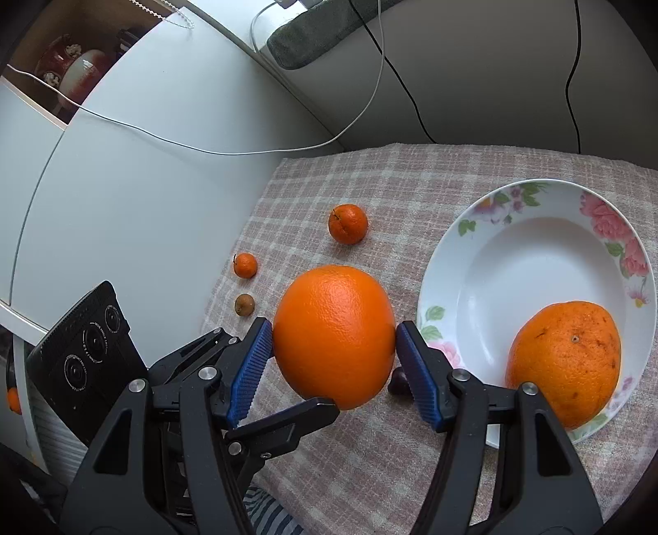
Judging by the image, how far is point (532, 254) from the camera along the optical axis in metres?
0.141

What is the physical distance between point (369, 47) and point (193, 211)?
1.241 ft

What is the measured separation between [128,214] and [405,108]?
0.471 metres

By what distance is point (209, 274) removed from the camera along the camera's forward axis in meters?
0.422

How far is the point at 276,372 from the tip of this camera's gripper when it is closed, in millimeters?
164

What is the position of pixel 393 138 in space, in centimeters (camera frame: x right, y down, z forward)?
(11.9, -23.3, 43.6)

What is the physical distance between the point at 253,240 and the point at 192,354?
26.7cm

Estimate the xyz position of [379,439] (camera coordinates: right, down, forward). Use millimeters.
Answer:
(38, 141, 160)

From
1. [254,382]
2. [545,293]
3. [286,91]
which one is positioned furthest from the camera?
[286,91]

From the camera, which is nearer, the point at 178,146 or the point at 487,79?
the point at 487,79

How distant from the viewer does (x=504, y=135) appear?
0.277 meters

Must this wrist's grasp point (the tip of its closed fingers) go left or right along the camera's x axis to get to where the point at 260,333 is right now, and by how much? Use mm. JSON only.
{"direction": "left", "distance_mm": 31}

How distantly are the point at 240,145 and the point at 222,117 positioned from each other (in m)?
0.065

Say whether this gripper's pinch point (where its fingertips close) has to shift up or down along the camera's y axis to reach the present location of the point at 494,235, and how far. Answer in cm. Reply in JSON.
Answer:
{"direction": "up", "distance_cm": 5.4}

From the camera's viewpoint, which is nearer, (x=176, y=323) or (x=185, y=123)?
(x=185, y=123)

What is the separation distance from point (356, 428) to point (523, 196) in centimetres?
22.2

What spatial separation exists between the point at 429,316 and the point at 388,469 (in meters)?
0.128

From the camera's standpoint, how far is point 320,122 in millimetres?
514

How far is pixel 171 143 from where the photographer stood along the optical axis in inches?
12.64

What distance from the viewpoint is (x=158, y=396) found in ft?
0.205

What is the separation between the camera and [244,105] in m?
0.389

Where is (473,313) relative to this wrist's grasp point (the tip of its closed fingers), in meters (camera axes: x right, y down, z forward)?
(0.098, 0.001, 0.024)

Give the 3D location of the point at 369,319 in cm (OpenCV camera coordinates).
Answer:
(1.6, 2.5, 10.6)

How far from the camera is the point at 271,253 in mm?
355

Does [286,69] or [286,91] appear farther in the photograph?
[286,91]

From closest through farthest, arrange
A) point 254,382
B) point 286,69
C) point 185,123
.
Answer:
point 254,382, point 185,123, point 286,69

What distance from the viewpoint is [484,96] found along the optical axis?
0.239m
